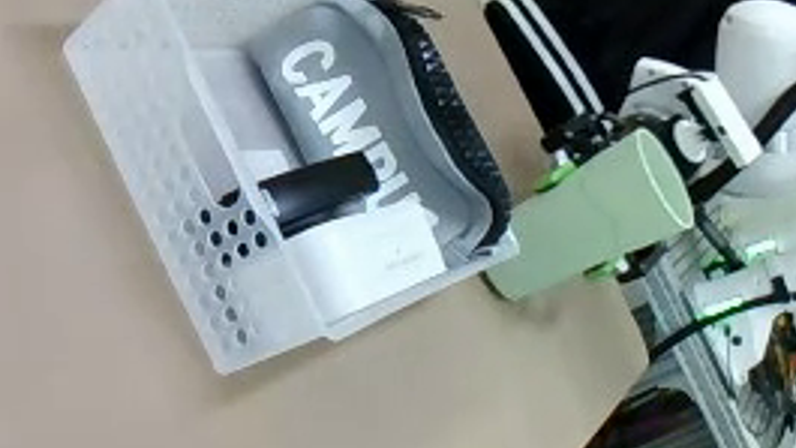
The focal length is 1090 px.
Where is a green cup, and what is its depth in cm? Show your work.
Position in the image: (623, 202)
Opposite edges: (561, 181), (603, 264)
Apparent size = √((603 - 561)² + (264 - 181)²) = 93 px
Actual size ≈ 7.1 cm
Distance from the camera = focal length · actual size / apparent size = 1090 · 7.1 / 93 = 83.2 cm
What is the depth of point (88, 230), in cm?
50.2
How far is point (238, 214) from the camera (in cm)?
50.1
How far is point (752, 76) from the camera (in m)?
0.966
